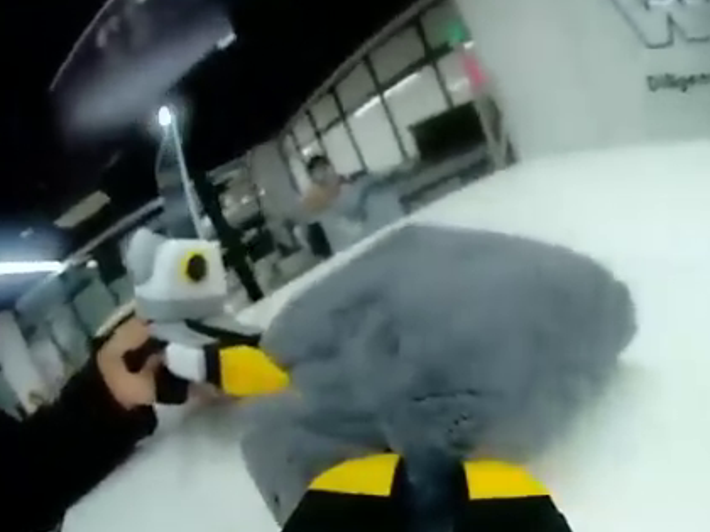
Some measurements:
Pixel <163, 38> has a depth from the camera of 50 cm.
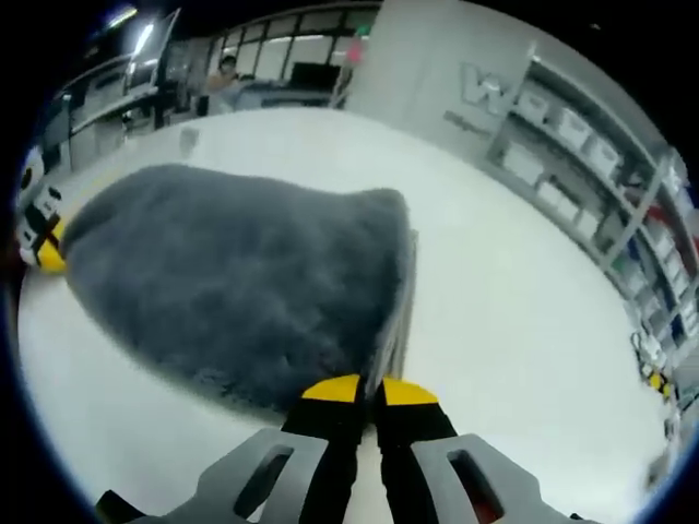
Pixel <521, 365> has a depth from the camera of 17 cm.
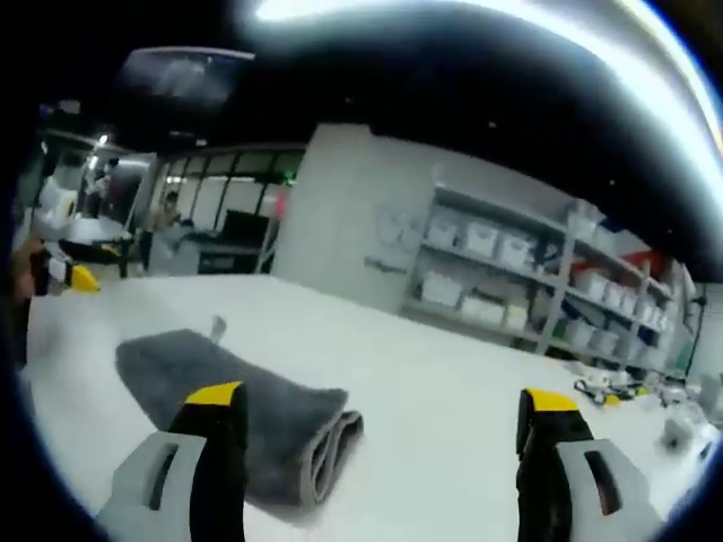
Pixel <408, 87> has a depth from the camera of 227 cm.
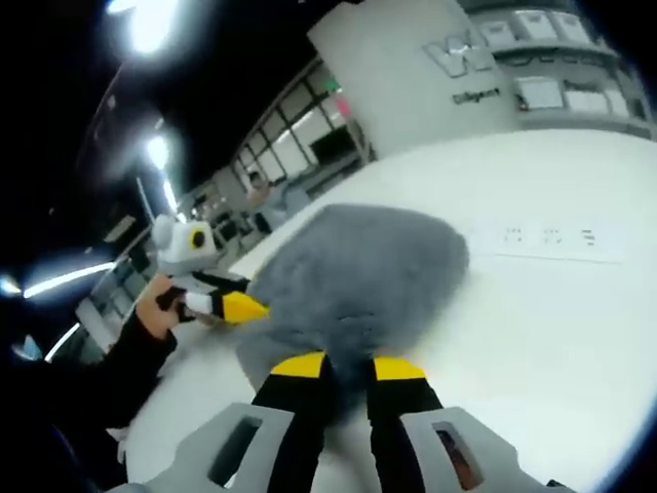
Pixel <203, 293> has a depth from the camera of 21 cm.
